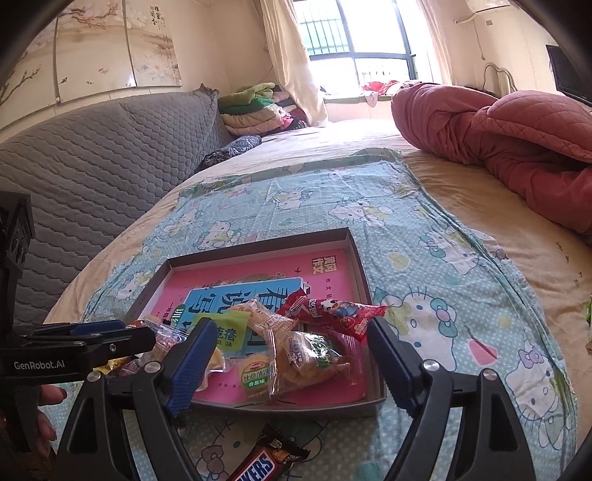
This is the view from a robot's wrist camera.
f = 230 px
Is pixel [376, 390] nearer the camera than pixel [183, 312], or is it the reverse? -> pixel [376, 390]
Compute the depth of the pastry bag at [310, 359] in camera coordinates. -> approximately 0.148 meters
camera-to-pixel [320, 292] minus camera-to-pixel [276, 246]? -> approximately -0.065 meters
